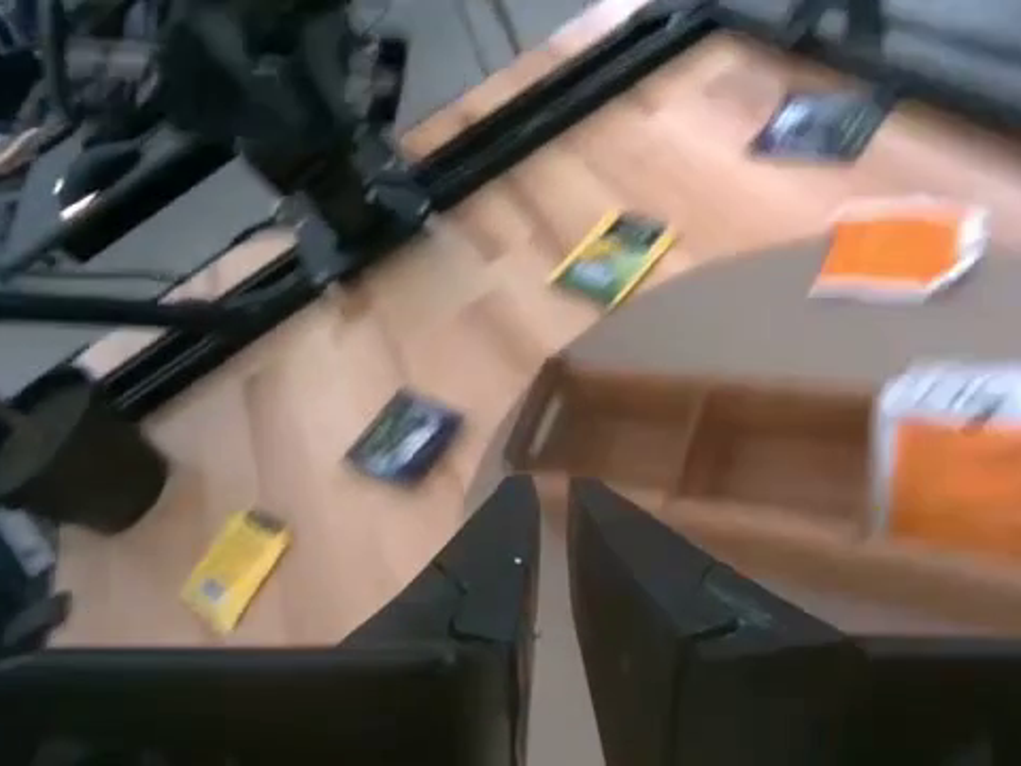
**Question:** Applying a synthetic depth-of-field filter focused right near the lens, which would lose less detail, the yellow-green packet @ column 249, row 545 or the orange-and-white square tea-bag packet @ column 992, row 428?
**Answer:** The orange-and-white square tea-bag packet.

**Question:** If you slide a card upward over the picture from the bottom, which of the orange-and-white square tea-bag packet @ column 992, row 428 or the yellow-green packet @ column 249, row 545 disappears later?
**Answer:** The orange-and-white square tea-bag packet.

**Question:** Which direction, right or left as seen by the camera, moves the yellow-green packet @ column 249, row 545 horizontally farther from the orange-and-white square tea-bag packet @ column 992, row 428?
**Answer:** Left.

**Question:** If the gripper were directly over the orange-and-white square tea-bag packet @ column 992, row 428 but should be over the yellow-green packet @ column 249, row 545, which way should it shift to correct the error, right or left?
**Answer:** Left.

